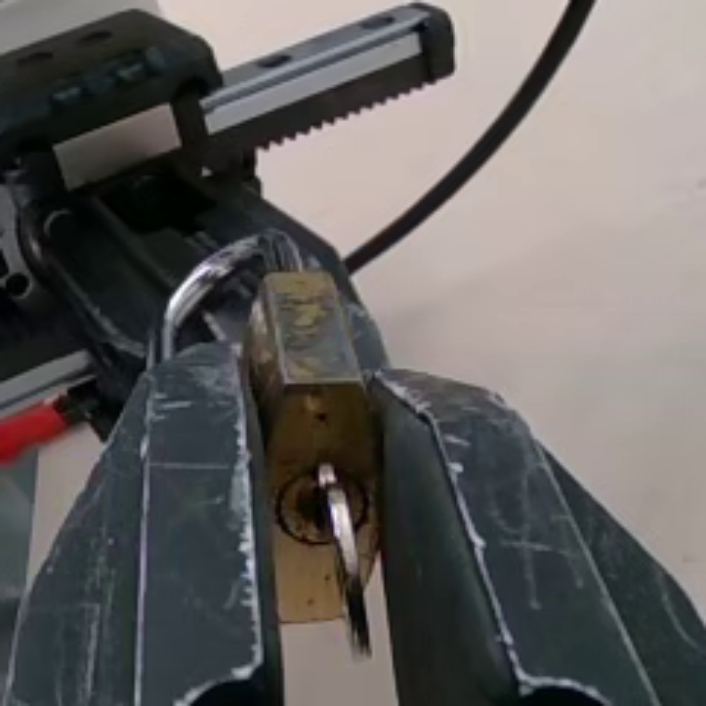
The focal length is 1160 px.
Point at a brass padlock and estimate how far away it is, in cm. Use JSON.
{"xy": [314, 426], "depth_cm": 9.4}
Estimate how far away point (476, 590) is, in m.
0.07
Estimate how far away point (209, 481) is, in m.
0.07
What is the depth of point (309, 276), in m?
0.11
